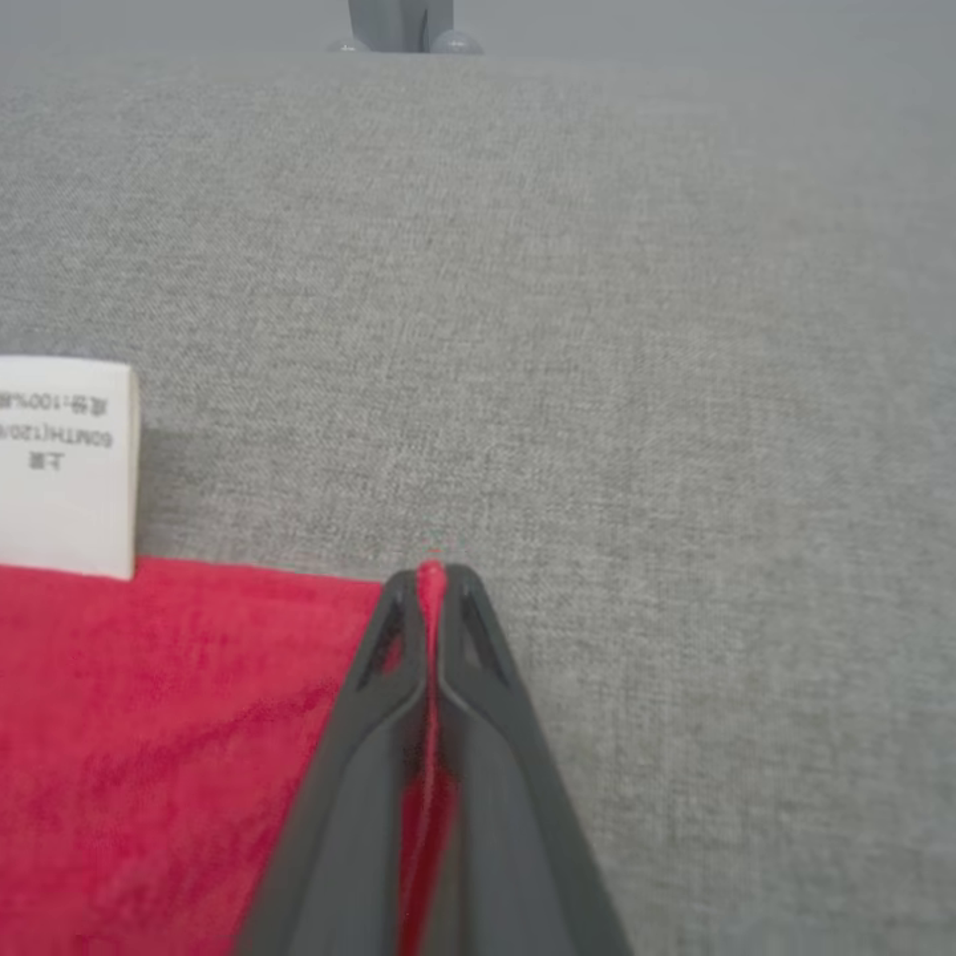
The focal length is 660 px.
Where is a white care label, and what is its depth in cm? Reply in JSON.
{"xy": [53, 420], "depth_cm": 9.4}
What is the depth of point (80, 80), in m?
0.202
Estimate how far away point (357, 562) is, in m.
0.099
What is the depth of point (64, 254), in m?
0.147
